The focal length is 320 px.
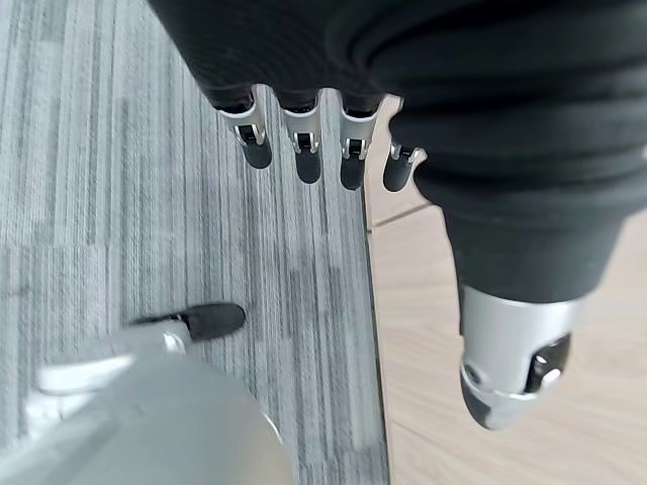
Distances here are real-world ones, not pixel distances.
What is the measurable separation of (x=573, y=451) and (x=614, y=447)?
45mm

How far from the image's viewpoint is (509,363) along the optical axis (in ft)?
0.242

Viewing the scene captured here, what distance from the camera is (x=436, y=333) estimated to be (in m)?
0.540

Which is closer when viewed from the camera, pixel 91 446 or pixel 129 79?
pixel 91 446

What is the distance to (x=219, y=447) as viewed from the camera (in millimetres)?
153

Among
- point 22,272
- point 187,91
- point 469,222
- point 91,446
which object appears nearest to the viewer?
point 469,222

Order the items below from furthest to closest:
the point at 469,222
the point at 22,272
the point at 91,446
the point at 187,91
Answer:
the point at 187,91, the point at 22,272, the point at 91,446, the point at 469,222

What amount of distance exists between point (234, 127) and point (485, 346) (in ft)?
0.445

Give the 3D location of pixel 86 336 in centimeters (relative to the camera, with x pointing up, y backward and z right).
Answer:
(-12.4, -50.8, -39.2)

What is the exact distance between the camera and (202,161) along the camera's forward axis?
598 mm

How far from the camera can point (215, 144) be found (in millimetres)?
610

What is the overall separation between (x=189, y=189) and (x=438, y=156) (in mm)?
602

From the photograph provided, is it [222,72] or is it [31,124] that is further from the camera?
[31,124]

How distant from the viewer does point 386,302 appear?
26.24 inches

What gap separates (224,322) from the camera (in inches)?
22.26

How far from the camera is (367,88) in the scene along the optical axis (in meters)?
0.072

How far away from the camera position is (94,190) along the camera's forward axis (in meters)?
0.530

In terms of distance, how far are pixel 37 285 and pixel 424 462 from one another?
718mm

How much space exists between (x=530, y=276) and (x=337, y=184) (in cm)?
66.9

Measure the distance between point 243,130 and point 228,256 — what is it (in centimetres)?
47.7

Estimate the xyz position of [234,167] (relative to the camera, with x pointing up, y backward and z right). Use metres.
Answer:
(0.181, -0.619, -0.189)

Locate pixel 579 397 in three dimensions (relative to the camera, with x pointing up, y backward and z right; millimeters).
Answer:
(-152, -347, 273)
